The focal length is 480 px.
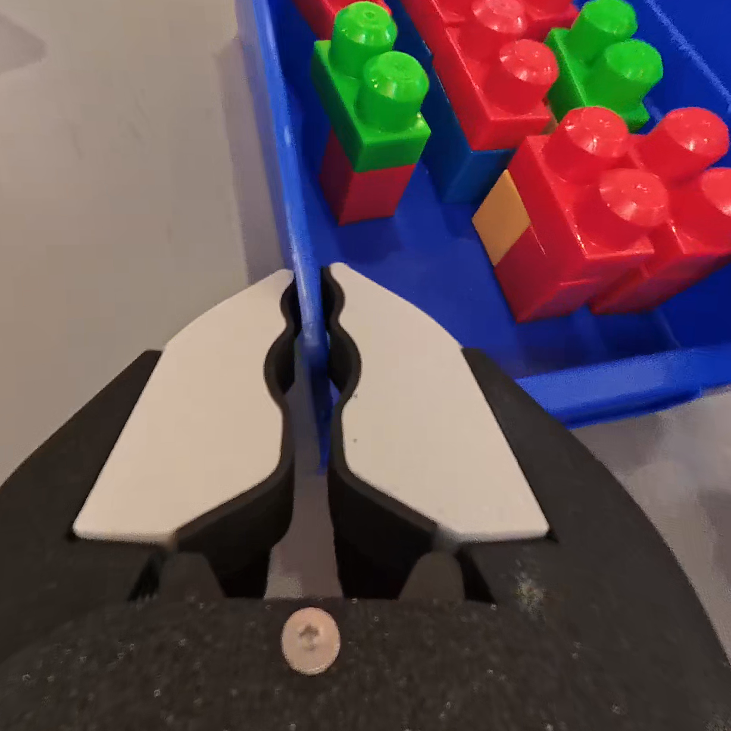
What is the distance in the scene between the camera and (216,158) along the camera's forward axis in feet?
0.779

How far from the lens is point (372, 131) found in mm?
180

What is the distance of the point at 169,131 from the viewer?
23.7 centimetres

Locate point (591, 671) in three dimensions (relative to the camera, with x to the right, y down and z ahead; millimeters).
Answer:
(21, 29, 54)

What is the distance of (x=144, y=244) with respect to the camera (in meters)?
0.212

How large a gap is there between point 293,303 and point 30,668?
7.9 cm

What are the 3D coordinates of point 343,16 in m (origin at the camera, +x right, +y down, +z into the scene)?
(-0.010, -0.142, 0.175)

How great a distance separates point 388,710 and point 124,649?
0.087ft

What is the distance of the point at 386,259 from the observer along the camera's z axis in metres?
0.227

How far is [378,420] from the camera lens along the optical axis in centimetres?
8.2

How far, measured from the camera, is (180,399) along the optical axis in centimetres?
8.1

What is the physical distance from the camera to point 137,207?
21.7 centimetres

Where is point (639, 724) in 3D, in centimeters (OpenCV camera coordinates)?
(2.4, 3.1, 5.1)

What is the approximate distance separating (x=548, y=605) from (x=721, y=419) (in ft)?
0.767

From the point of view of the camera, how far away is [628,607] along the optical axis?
0.206ft

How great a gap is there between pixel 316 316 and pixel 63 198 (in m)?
0.178
